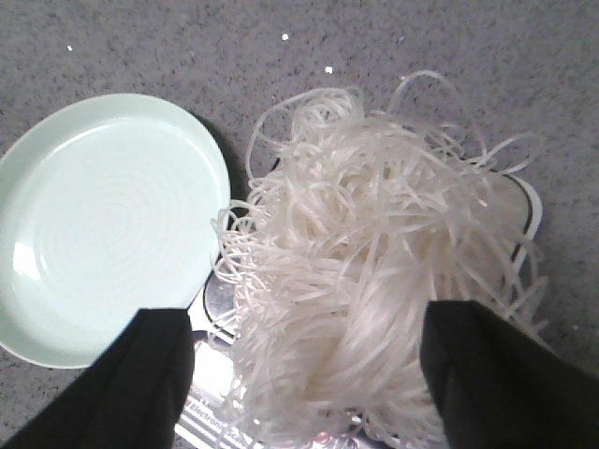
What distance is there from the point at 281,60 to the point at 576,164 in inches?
7.89

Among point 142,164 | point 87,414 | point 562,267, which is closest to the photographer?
point 87,414

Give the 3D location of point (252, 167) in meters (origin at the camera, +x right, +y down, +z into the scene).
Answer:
(-0.029, -0.030, 0.304)

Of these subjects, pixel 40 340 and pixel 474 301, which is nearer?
pixel 474 301

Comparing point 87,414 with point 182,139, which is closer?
point 87,414

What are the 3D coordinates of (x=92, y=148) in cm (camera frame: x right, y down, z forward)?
(-14.6, -4.7, 33.0)

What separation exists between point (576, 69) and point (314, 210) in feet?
0.686

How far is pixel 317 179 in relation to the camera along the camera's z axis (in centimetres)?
20.3

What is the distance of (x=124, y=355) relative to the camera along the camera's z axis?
0.085 meters

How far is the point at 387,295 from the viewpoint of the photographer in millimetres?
166

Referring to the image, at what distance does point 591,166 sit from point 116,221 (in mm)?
294

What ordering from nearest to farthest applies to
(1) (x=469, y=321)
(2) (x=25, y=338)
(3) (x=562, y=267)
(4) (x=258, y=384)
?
(1) (x=469, y=321) < (4) (x=258, y=384) < (3) (x=562, y=267) < (2) (x=25, y=338)

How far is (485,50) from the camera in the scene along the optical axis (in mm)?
304

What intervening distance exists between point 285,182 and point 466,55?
0.175 m

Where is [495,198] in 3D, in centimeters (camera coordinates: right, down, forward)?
(9.9, -0.7, 23.0)

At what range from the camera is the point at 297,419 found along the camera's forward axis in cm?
18.6

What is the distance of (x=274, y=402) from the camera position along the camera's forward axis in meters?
0.186

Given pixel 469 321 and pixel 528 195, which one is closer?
pixel 469 321

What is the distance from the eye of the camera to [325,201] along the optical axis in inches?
7.76

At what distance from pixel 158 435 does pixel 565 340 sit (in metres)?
0.232

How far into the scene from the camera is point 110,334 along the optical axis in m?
0.280

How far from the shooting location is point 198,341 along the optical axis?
0.820 feet

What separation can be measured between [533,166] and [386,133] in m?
0.125
